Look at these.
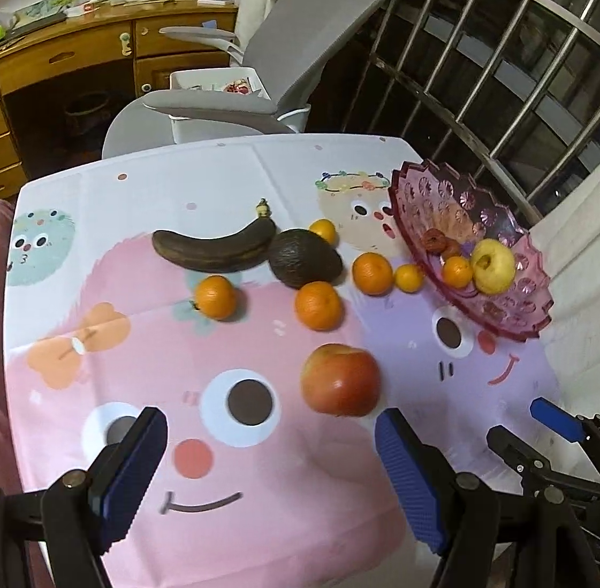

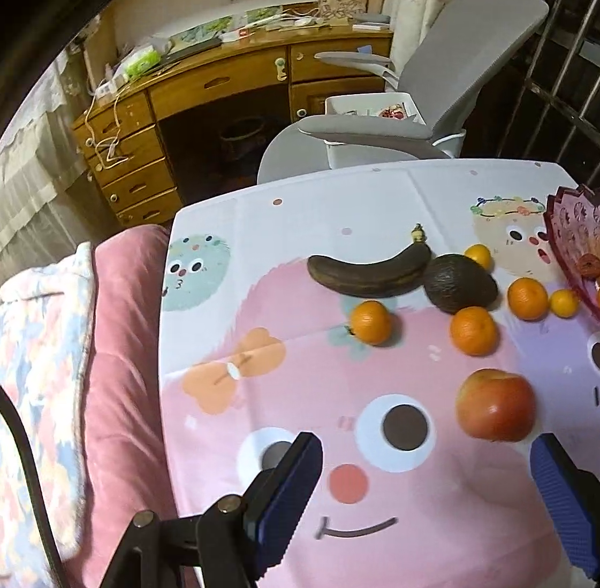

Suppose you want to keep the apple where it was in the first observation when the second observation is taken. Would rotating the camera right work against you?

No.

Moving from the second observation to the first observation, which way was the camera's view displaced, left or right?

Right.

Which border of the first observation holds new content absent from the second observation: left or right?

Right.

